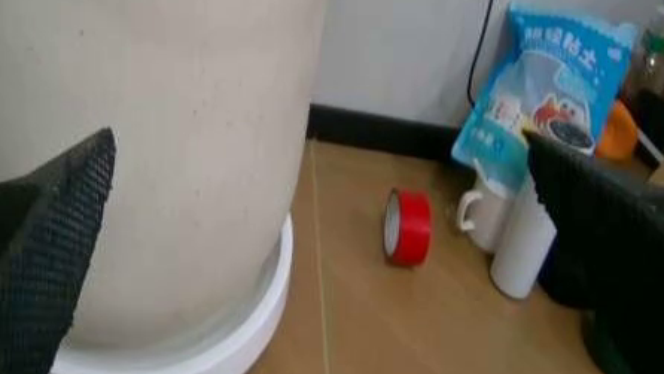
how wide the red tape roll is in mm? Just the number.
76
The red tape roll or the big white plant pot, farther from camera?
red tape roll
